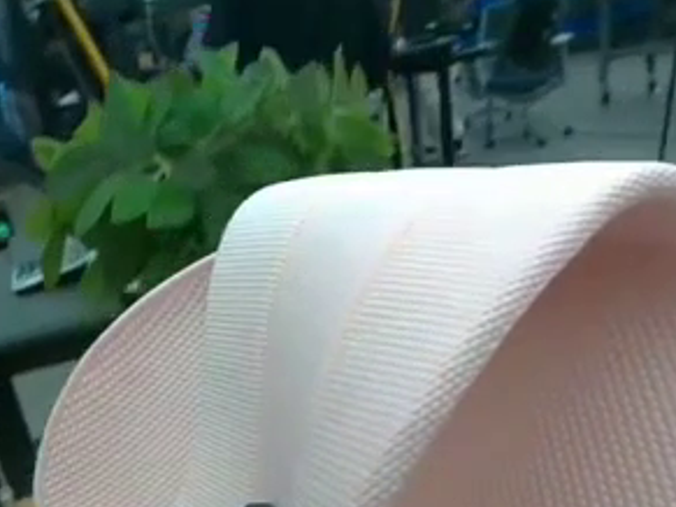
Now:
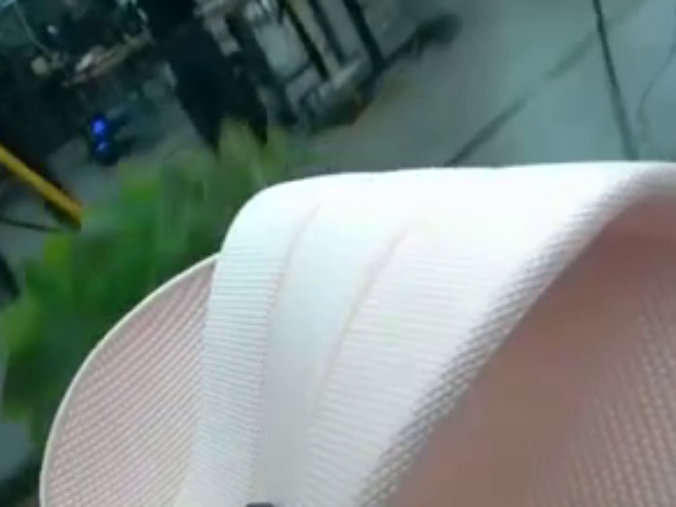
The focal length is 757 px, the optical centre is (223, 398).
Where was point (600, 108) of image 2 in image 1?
hidden
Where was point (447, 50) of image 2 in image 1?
hidden
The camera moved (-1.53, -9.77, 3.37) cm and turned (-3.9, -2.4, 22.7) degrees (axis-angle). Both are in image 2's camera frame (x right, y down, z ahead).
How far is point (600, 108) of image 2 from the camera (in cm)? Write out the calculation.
In image 1: hidden, so can't triangulate
Estimated depth ~ 268.8 cm
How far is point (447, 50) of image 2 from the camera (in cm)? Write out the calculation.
In image 1: hidden, so can't triangulate
Estimated depth ~ 401.2 cm
